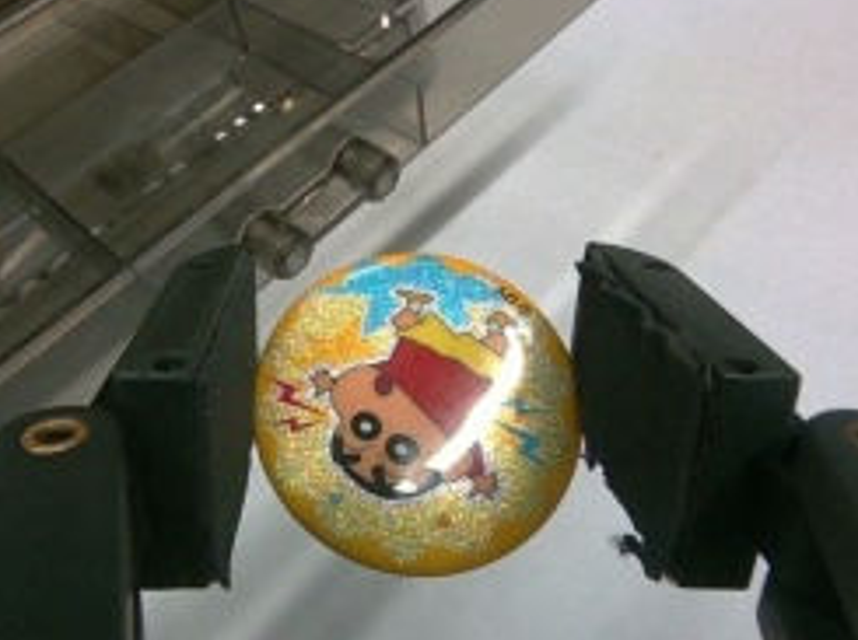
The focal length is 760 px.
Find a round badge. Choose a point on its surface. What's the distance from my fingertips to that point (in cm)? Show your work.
Where the fingertips would meet: pixel (411, 330), depth ≈ 11.4 cm
Round badge: pixel (414, 421), depth ≈ 8.9 cm
Ahead = object depth - fingertip depth = 8.9 - 11.4 = -2.5 cm
Right of the fingertips ≈ -0.2 cm
Down from the fingertips ≈ 0.9 cm
Distance = √(ahead² + right² + down²) = √((-2.5)² + (-0.2)² + 0.9²) = 2.7 cm
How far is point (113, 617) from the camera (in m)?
0.05
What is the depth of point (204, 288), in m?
0.09
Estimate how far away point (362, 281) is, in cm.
9.7
